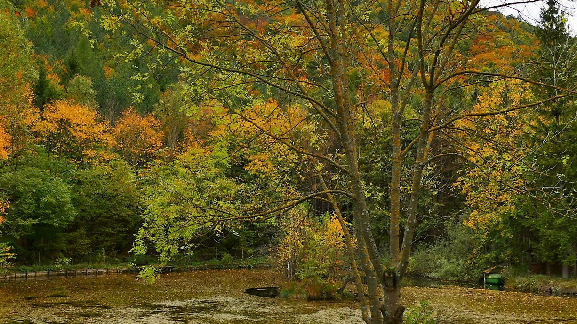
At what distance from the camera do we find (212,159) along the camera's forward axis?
750cm

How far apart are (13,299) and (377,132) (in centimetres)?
1414

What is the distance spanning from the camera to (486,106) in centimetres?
2399

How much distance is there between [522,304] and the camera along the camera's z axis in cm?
1912

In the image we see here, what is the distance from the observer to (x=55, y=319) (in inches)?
545

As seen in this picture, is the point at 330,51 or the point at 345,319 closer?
the point at 330,51

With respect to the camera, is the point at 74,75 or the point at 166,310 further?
the point at 74,75

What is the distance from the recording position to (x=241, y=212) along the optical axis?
21.7ft

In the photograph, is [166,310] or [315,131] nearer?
[315,131]

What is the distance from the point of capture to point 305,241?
733 inches

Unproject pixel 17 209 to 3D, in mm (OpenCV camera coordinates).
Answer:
(-11156, 1976, 23211)

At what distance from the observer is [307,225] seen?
15955mm

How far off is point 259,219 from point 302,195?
0.80 metres

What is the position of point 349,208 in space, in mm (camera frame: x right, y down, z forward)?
(3336, 2545, 32454)

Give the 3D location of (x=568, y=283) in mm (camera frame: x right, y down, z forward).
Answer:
(10612, 4597, 23025)

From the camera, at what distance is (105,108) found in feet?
129

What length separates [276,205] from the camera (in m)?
7.98

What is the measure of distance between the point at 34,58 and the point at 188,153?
17976 mm

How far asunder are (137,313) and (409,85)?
11.7m

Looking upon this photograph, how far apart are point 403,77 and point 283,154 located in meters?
1.73

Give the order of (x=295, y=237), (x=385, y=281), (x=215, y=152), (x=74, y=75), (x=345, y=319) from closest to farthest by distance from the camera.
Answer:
(x=385, y=281)
(x=215, y=152)
(x=345, y=319)
(x=295, y=237)
(x=74, y=75)

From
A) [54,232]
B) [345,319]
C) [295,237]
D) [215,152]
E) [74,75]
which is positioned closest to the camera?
[215,152]

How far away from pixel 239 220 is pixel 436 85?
2.44 meters
